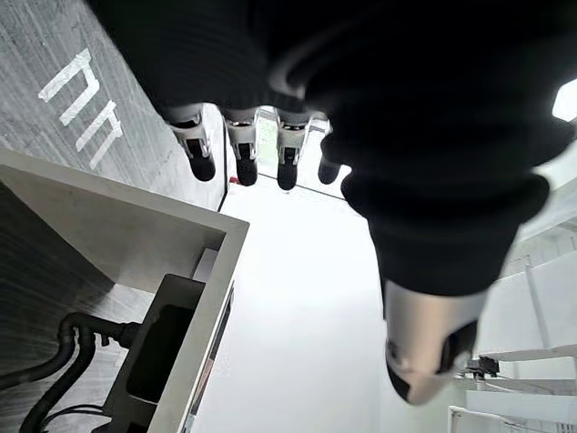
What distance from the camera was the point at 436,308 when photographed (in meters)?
0.064

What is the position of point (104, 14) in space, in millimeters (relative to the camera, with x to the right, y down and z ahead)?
(-38, -42, 61)

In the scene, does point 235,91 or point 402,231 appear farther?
point 235,91

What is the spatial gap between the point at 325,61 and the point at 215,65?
29mm

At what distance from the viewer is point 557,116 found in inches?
1.83

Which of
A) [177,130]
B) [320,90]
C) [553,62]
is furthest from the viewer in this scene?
[177,130]

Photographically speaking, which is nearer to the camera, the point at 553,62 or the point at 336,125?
the point at 553,62

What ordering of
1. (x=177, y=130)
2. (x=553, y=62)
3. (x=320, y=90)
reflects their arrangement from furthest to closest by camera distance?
(x=177, y=130) > (x=320, y=90) > (x=553, y=62)

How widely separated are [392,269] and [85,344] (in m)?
0.971

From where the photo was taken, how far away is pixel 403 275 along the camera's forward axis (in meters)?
0.064

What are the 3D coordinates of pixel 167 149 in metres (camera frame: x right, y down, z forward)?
(-0.823, -0.450, 1.963)

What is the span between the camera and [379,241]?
0.210ft

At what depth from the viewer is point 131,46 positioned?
0.069 m

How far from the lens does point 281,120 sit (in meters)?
0.121

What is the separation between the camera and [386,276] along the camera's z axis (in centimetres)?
6.9

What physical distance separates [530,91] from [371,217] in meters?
0.033

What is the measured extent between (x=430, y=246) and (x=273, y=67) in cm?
5.2

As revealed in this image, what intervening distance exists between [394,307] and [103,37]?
1462 millimetres

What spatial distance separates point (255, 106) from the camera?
0.092 metres

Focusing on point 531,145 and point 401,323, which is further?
point 401,323

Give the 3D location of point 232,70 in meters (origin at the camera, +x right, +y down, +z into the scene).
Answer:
(-0.014, -0.035, 0.071)

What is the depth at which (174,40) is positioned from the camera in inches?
2.56

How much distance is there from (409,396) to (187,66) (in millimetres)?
110
